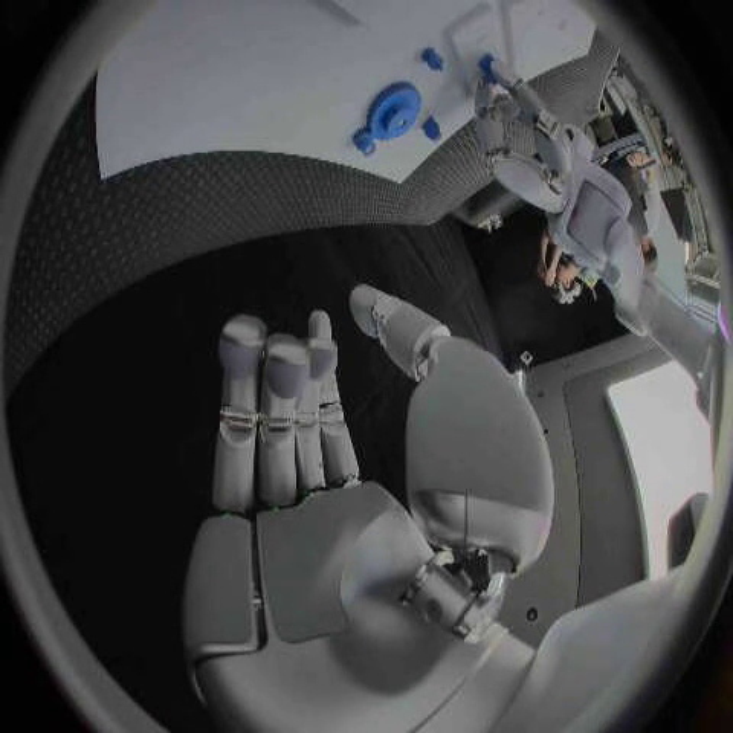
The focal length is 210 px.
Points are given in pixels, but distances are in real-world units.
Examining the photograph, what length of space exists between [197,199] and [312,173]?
12.8 cm

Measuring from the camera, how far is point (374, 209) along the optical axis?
37.5cm

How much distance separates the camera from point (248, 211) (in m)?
0.186

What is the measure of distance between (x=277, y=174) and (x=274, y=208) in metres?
0.048

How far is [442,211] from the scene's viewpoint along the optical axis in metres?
0.603

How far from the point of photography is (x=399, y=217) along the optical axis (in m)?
0.484

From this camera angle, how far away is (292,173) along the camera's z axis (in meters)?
0.177

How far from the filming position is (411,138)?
0.676ft

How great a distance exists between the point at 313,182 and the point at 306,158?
43 mm

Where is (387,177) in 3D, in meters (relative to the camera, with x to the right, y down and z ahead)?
(0.043, -0.246, 0.281)

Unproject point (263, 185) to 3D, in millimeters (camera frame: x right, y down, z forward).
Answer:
(-101, -150, 168)

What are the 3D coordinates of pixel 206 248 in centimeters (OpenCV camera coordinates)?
(-18.1, -11.1, 18.6)

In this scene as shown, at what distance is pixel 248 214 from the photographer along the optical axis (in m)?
0.190

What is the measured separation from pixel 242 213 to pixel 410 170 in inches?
10.81

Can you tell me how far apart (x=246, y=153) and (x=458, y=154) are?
0.380 metres

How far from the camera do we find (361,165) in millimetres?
224

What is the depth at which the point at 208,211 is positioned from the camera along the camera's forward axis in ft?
0.479
